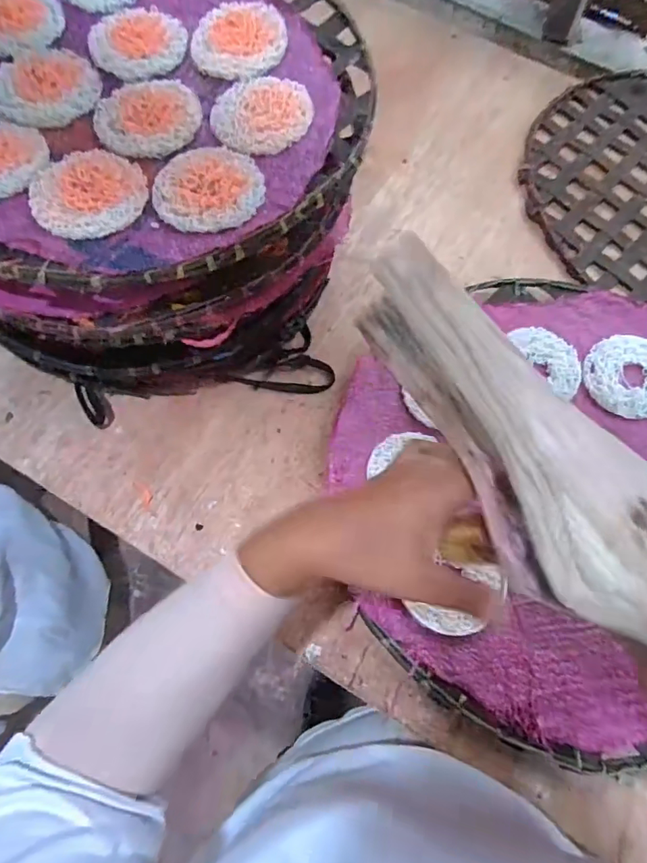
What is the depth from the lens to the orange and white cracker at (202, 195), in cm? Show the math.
Edges: (151, 190), (266, 190)
Actual span parallel to the image plane: about 8.3 cm
Span in the image = 266 - 151 = 115 px
Focal length: about 500 px
Distance from the camera = focal length * actual span / span in the image = 500 * 8.3 / 115 = 36.1 cm
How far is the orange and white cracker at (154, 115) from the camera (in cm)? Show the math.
Edges: (92, 119), (202, 119)
Actual span parallel to the image plane: about 8.6 cm
Span in the image = 202 - 92 = 110 px
Distance from the camera = focal length * actual span / span in the image = 500 * 8.6 / 110 = 39.1 cm
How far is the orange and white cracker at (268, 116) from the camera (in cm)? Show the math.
Edges: (209, 116), (314, 116)
Actual span parallel to the image plane: about 8.1 cm
Span in the image = 314 - 209 = 105 px
Distance from the camera = focal length * actual span / span in the image = 500 * 8.1 / 105 = 38.6 cm
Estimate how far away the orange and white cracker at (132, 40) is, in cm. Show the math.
Edges: (87, 42), (188, 42)
Actual span parallel to the image plane: about 8.4 cm
Span in the image = 188 - 87 = 101 px
Distance from the camera = focal length * actual span / span in the image = 500 * 8.4 / 101 = 41.6 cm
